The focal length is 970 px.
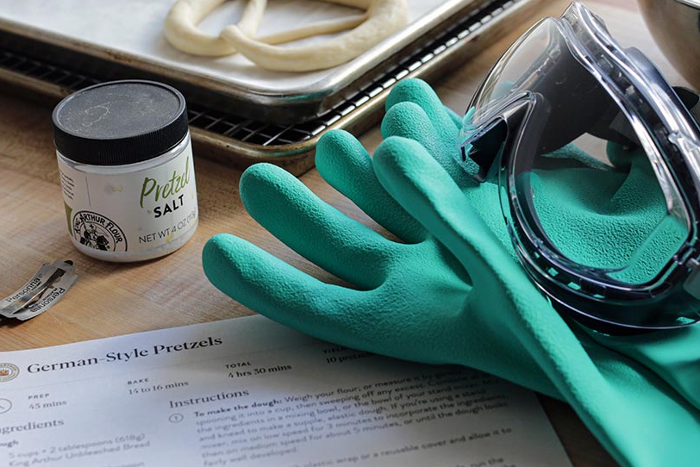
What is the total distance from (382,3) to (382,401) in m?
0.44

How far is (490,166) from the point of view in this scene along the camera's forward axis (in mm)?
661

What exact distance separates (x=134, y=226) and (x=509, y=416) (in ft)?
0.91

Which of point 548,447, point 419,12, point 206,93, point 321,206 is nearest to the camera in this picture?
point 548,447

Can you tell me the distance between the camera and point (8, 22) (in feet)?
2.80

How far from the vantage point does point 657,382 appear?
55cm

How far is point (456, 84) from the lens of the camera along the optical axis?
900 millimetres

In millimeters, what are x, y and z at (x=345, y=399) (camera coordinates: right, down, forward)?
(-3, 95, 562)

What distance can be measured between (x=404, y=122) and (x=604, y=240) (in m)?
0.16

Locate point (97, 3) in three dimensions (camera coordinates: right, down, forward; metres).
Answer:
(-0.25, -0.23, 0.97)

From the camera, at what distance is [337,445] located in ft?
1.75

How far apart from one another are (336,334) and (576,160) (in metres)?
0.19

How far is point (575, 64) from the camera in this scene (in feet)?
1.87

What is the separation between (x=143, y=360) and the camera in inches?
23.4

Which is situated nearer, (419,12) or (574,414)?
(574,414)

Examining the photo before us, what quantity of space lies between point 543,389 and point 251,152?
12.5 inches

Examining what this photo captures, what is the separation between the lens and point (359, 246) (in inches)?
24.2

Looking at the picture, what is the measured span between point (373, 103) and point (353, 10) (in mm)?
189

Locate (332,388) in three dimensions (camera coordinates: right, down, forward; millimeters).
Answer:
(-10, 90, 570)

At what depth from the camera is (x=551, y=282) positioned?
0.57 metres

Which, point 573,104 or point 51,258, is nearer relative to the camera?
point 573,104

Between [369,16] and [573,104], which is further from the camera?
[369,16]

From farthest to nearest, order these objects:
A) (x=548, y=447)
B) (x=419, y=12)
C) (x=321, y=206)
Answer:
1. (x=419, y=12)
2. (x=321, y=206)
3. (x=548, y=447)
